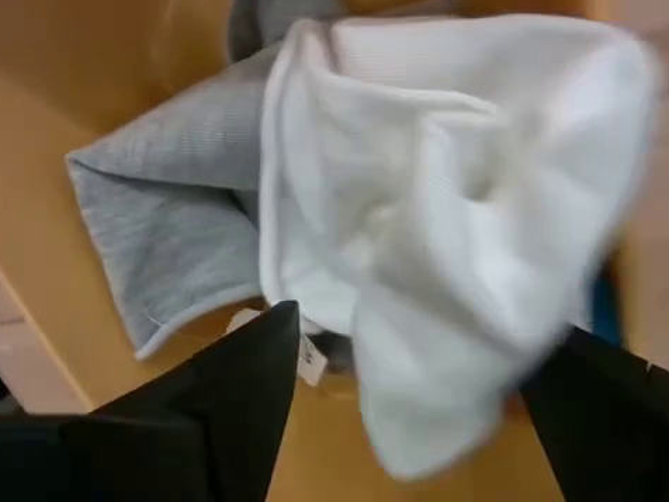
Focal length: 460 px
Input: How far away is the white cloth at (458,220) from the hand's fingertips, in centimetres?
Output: 4.0 cm
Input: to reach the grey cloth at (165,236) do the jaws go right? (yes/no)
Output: No
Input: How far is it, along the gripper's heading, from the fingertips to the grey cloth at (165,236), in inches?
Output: 0.8 in
